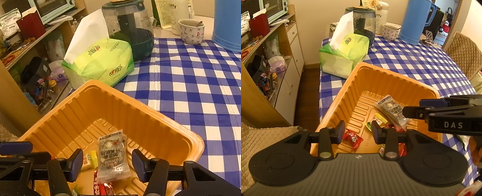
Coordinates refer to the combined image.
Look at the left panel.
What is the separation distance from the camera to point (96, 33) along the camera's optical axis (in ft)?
1.035

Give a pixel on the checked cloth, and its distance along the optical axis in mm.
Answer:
(211, 96), 282 mm

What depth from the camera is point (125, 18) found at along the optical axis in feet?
1.070

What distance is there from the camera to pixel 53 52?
40.60 inches

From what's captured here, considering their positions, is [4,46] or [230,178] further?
[4,46]

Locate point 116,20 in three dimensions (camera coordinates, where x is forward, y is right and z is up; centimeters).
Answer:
(33.0, -0.7, 18.2)

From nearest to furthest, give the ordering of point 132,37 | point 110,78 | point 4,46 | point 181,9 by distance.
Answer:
point 110,78 → point 132,37 → point 181,9 → point 4,46

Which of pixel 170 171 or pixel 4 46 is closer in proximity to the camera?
pixel 170 171

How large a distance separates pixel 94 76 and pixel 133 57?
0.135 meters

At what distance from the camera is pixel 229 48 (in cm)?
39.5

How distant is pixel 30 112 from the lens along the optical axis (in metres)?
0.701

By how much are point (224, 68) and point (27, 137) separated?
0.458m

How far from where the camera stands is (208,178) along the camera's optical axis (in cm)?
6.6

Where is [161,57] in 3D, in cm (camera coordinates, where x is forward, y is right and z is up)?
(40.5, 11.1, 11.0)

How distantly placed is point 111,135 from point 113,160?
0.050 metres

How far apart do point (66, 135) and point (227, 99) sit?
32.3 cm

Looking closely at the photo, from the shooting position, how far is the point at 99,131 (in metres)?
0.269

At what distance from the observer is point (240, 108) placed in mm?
245
